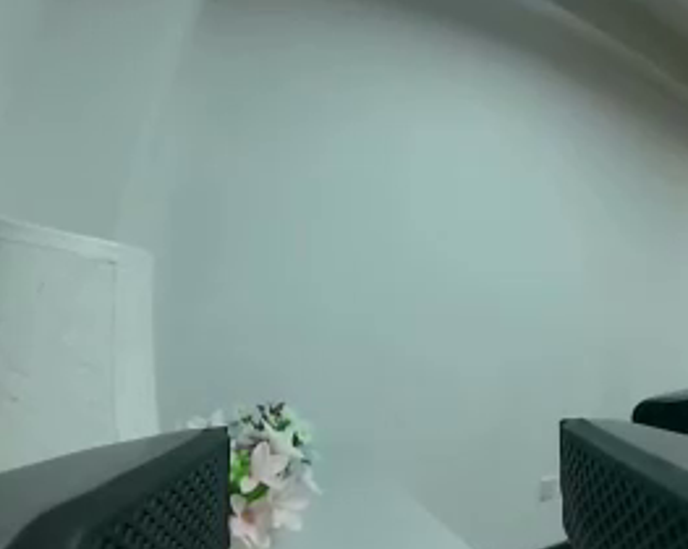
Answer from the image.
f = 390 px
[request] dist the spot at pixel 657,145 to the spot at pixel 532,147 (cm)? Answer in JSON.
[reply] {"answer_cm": 94.1}
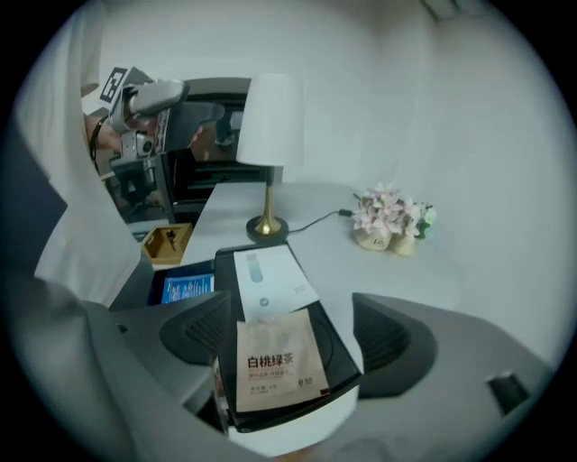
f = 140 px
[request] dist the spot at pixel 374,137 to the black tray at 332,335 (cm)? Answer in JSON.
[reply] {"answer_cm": 111.0}
